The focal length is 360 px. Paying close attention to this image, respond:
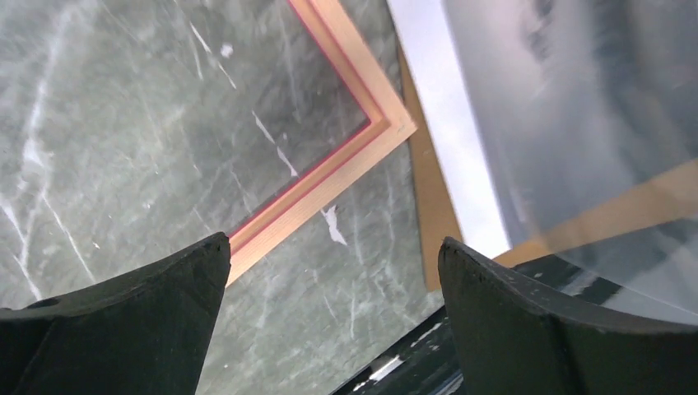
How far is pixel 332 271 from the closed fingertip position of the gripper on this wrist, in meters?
0.123

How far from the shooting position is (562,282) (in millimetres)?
337

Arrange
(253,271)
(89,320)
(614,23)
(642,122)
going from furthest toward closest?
(642,122) → (614,23) → (253,271) → (89,320)

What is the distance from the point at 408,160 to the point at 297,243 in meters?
0.101

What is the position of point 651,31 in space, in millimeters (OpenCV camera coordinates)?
(246, -137, 286)

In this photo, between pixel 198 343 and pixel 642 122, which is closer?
pixel 198 343

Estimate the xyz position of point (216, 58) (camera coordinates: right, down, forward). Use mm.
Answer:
(-78, -84, 210)

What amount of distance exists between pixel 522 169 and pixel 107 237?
0.298 metres

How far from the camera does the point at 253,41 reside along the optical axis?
21.4 centimetres

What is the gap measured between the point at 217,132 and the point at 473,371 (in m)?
0.189

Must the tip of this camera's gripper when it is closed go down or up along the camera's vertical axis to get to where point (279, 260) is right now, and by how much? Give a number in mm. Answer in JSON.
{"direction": "down", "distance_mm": 26}

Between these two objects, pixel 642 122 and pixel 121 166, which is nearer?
pixel 121 166

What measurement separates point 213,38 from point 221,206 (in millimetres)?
103

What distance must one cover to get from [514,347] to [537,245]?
255 millimetres

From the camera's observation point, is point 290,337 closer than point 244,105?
No

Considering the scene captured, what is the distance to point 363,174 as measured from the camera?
0.256 m

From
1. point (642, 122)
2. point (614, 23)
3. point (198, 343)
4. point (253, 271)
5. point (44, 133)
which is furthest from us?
point (642, 122)

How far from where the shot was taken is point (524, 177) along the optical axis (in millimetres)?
285

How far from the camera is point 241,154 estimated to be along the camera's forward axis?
0.746 ft

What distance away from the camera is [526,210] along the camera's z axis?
0.293 metres

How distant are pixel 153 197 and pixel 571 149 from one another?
31.6cm

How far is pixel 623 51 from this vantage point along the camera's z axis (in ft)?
0.929

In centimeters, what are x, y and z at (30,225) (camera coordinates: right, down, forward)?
(-18.4, 1.5, 20.3)

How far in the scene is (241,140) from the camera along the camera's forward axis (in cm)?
22.5

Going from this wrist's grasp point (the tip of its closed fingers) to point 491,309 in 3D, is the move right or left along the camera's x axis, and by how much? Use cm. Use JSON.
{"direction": "right", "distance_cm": 4.4}

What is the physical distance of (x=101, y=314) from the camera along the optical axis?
0.234 feet

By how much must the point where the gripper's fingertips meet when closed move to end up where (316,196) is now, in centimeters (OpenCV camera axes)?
(-1.5, -2.0, 8.8)
